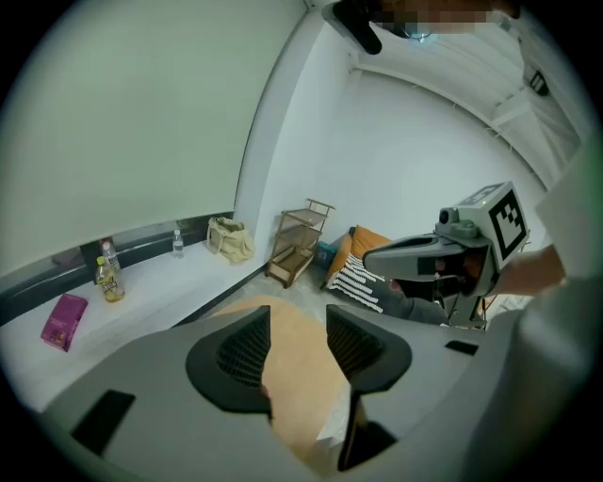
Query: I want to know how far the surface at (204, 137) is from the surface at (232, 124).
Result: 0.201 metres.
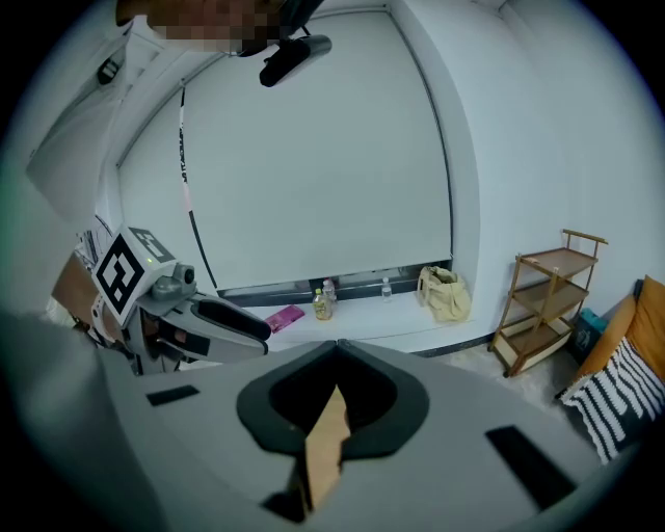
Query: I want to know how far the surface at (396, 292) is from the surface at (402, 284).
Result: 0.076 metres.
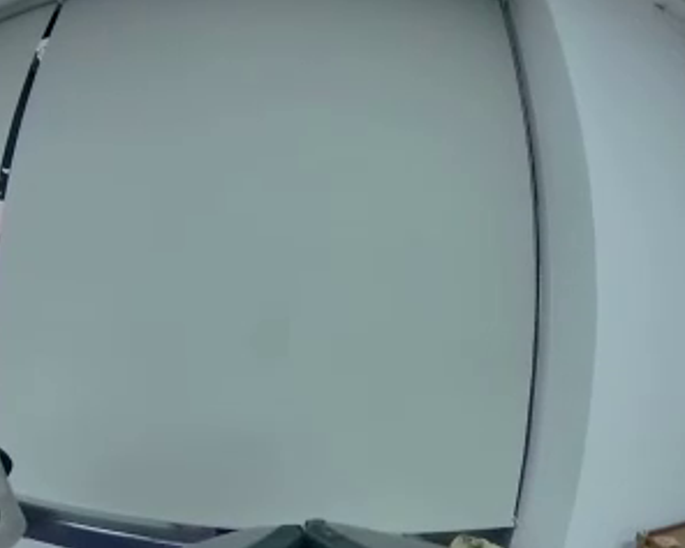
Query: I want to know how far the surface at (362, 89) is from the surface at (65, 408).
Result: 1.305 metres.
